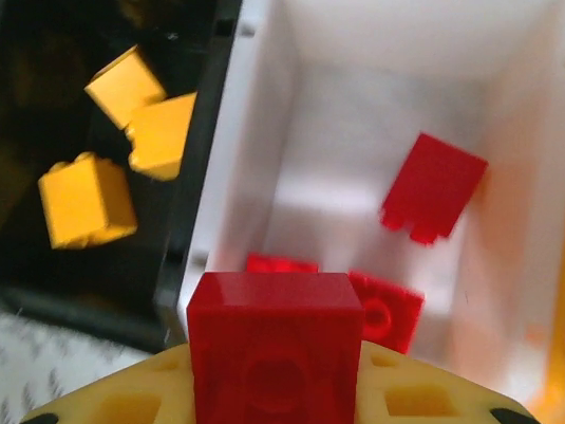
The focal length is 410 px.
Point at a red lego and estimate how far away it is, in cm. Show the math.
Location: (275, 336)
Edges: (192, 366), (357, 366)
Size in pixels = 357 − 192 = 165 px
Real size ≈ 2.7 cm
Distance from the camera = focal length × real size ÷ size in pixels = 410 × 2.7 ÷ 165 = 6.7 cm
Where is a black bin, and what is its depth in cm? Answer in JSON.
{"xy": [66, 14], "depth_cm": 21.4}
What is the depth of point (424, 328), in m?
0.203
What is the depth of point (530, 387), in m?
0.124
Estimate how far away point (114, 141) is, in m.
0.249
